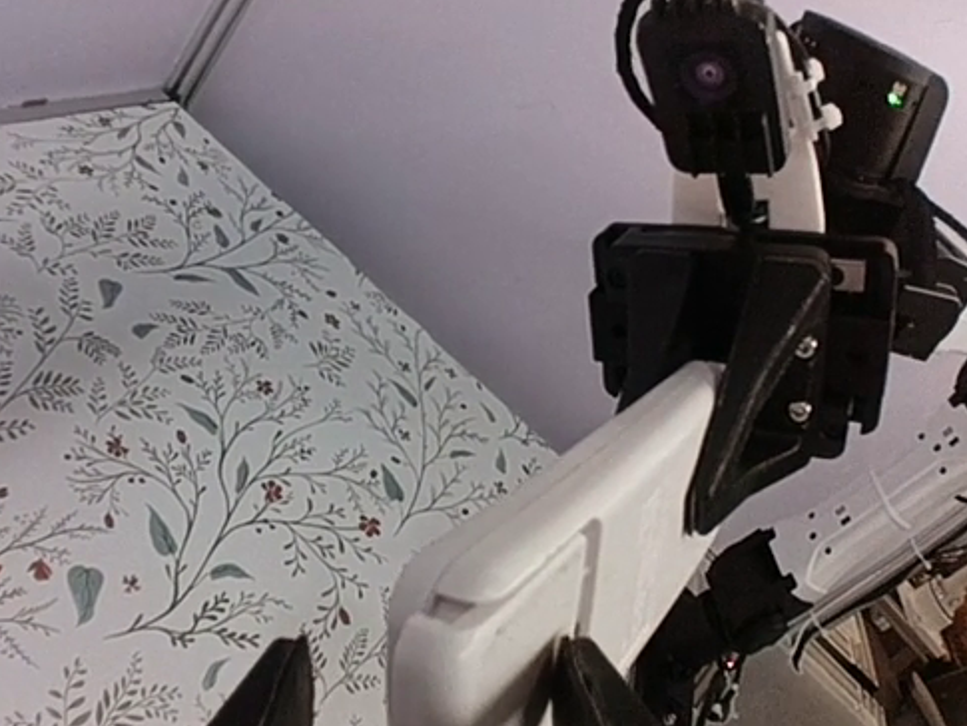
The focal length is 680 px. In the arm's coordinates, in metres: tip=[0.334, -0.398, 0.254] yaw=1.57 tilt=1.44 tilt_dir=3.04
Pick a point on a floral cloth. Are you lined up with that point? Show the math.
Floral cloth: at (124, 435)
Spot straight below the gripper: (432, 672)
Error right in the image ≈ -0.044 m
Error up in the image ≈ 0.228 m
Image right, in the arm's axes = (cos(yaw), sin(yaw)) = (cos(1.57), sin(1.57)) = (0.001, 1.000)
Image up, in the arm's axes = (-sin(yaw), cos(yaw)) = (-1.000, 0.001)
Move = error right × image right + error up × image up = -0.044 × (0.001, 1.000) + 0.228 × (-1.000, 0.001) = (-0.228, -0.044) m
New position = tip + move = (0.334, -0.398) + (-0.228, -0.044) = (0.106, -0.442) m
Distance to move = √((-0.228)² + (-0.044)²) = 0.232 m
Lined up (within 0.02 m)? 0.232 ≥ 0.02, so no
